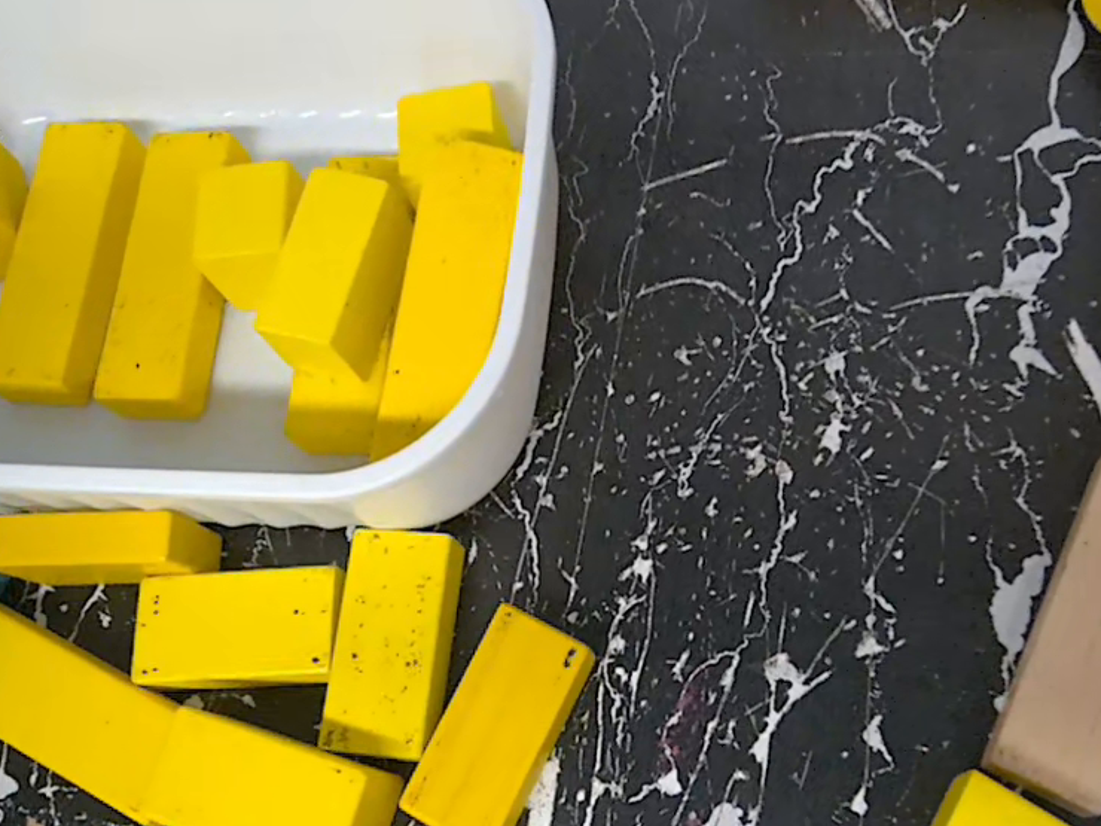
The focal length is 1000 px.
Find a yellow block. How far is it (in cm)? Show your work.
Position in the image: (87, 179)
Edge pixels: (31, 403), (94, 123)
Apparent size = √((94 − 31)² + (403 − 123)²) = 287 px
True size ≈ 9.3 cm
Depth = focal length × true size / apparent size = 1000 × 9.3 / 287 = 32.4 cm
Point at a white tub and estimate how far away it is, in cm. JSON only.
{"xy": [275, 24], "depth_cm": 31.6}
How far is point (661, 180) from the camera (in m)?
0.328
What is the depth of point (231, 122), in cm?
34.8
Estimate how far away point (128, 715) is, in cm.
28.6
